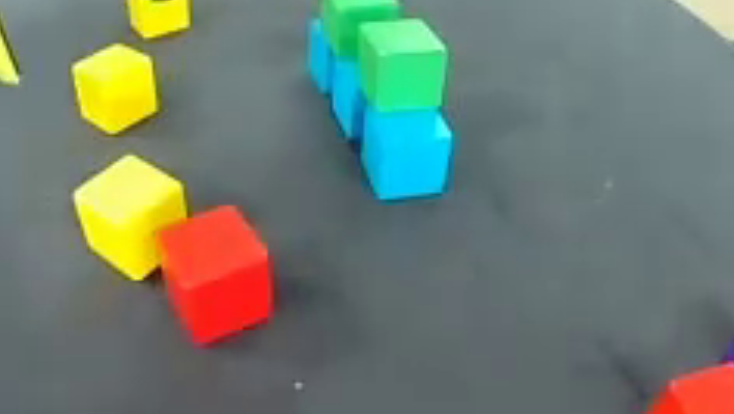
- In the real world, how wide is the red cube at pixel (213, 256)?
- around 34 millimetres
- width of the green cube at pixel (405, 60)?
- around 33 millimetres
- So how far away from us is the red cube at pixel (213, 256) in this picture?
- around 206 millimetres
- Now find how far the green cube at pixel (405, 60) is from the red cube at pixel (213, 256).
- around 109 millimetres
